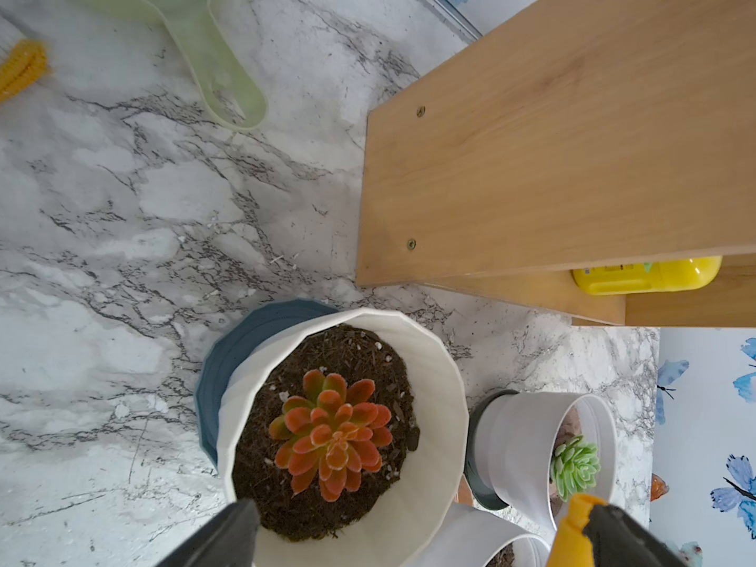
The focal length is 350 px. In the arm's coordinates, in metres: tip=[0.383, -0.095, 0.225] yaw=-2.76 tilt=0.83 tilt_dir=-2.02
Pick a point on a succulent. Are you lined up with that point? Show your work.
Succulent: at (330, 425)
Where the gripper would land if lowered vertically: (278, 432)
Gap right in the image ≈ 0.021 m
Gap up in the image ≈ 0.004 m
Image right, in the arm's axes = (cos(yaw), sin(yaw)) = (cos(-2.76), sin(-2.76)) = (-0.928, -0.372)
Image up, in the arm's axes = (-sin(yaw), cos(yaw)) = (0.372, -0.928)
Move = gap right × image right + gap up × image up = 0.021 × (-0.928, -0.372) + 0.004 × (0.372, -0.928) = (-0.018, -0.012) m
New position = tip + move = (0.383, -0.095) + (-0.018, -0.012) = (0.365, -0.107) m
Distance to move = √((-0.018)² + (-0.012)²) = 0.022 m
Lined up (within 0.02 m)? 0.022 ≥ 0.02, so no
